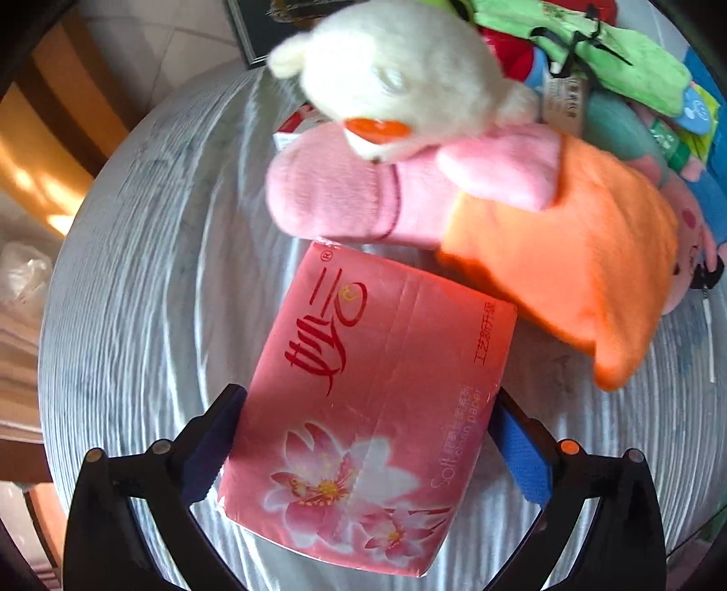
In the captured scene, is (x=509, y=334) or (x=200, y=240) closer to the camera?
(x=509, y=334)

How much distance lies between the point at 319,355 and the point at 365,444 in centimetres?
3.3

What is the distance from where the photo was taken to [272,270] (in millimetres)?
152

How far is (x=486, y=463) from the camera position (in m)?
0.111

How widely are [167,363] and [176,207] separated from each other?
0.126 meters

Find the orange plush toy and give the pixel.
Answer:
[567,272]

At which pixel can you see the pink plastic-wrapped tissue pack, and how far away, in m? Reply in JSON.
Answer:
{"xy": [368, 409], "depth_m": 0.085}

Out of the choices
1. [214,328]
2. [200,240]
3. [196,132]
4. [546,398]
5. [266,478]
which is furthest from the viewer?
[196,132]

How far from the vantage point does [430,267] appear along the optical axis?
0.146 meters

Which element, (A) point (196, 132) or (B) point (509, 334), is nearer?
(B) point (509, 334)

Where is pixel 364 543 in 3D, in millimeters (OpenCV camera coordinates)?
(1, 79, 69)

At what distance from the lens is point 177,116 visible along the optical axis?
24.7 centimetres

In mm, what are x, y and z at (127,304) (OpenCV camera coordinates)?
(-178, -2, 157)

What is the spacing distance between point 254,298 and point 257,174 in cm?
10.1

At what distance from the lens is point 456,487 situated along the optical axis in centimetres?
7.6

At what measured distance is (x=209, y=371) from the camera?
0.136 meters

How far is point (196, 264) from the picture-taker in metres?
0.159

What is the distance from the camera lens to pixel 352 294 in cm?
9.6

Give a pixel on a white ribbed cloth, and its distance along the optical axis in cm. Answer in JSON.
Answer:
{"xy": [136, 272], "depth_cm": 16.5}

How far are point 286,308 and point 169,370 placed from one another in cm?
10.8
